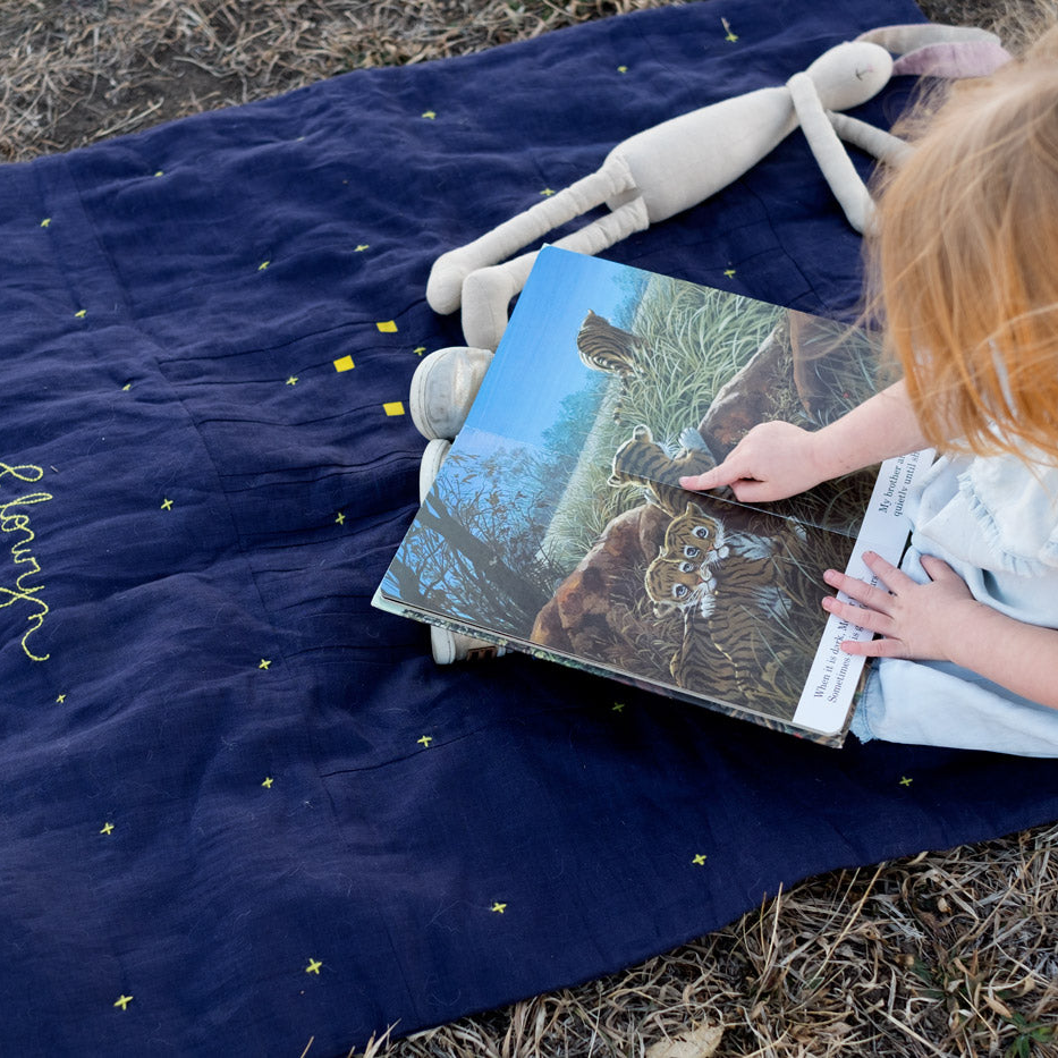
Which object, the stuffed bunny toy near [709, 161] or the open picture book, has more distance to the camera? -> The stuffed bunny toy
